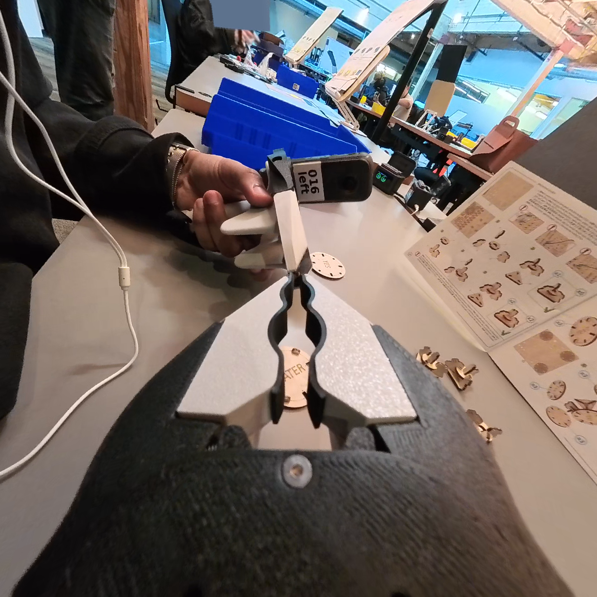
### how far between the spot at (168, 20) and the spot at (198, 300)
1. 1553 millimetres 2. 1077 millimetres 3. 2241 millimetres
3.

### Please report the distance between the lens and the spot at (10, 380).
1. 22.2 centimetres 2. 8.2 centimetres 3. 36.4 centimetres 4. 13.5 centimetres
4.

